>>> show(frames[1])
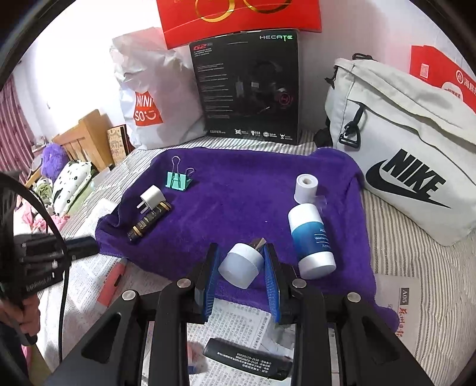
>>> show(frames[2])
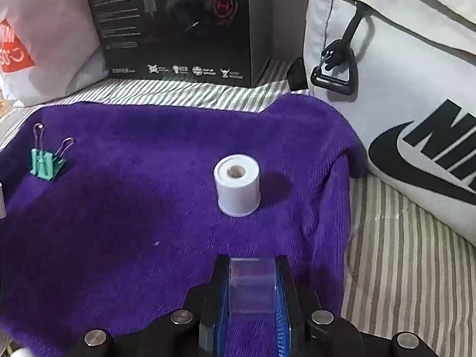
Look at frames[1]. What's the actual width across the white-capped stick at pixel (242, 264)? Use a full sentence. Side to side, the width of the white-capped stick at pixel (242, 264) is about 2.3 cm.
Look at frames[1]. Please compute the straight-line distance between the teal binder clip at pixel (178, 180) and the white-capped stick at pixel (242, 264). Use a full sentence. As the crow flies, the teal binder clip at pixel (178, 180) to the white-capped stick at pixel (242, 264) is 21.8 cm.
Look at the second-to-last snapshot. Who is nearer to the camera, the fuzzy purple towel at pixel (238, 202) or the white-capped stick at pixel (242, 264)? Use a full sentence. Out of the fuzzy purple towel at pixel (238, 202) and the white-capped stick at pixel (242, 264), closest to the camera is the white-capped stick.
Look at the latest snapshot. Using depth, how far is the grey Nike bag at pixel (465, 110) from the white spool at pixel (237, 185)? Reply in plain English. Straight-line distance, the grey Nike bag at pixel (465, 110) to the white spool at pixel (237, 185): 15.0 cm.
